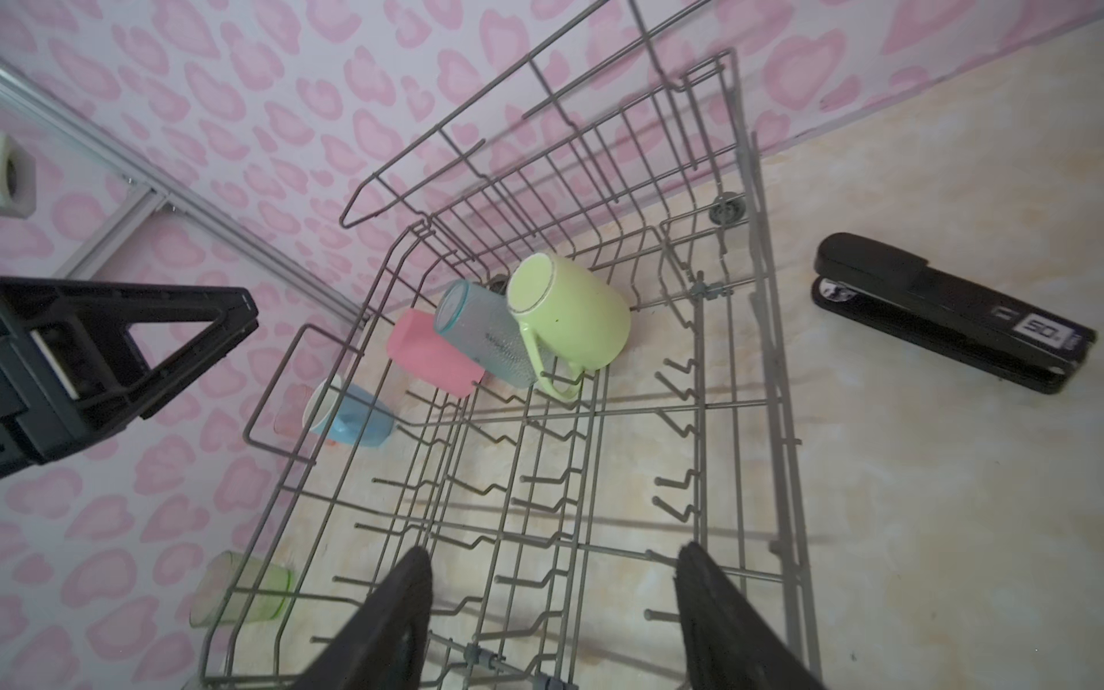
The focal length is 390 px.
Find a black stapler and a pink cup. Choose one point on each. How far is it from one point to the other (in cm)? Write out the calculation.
Black stapler: at (880, 286), depth ≈ 27.4 cm
Pink cup: at (420, 351), depth ≈ 44.4 cm
Gap in the image plane ≈ 38.7 cm
Depth gap = 44.4 - 27.4 = 17.0 cm
Total distance = √(gap in the image plane² + depth gap²) = √(38.7² + 17.0²) = 42.3 cm
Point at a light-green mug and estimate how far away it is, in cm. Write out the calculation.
Location: (569, 310)
Opposite edges: (512, 274), (605, 365)
Size in pixels = √((605 - 512)² + (365 - 274)²) = 130 px
True size ≈ 11.7 cm
Distance = focal length · true size / size in pixels = 390 · 11.7 / 130 = 35.1 cm
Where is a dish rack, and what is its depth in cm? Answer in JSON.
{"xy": [546, 554], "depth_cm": 36.8}
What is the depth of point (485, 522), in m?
0.426
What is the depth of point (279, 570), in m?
0.564
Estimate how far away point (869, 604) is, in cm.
23.6
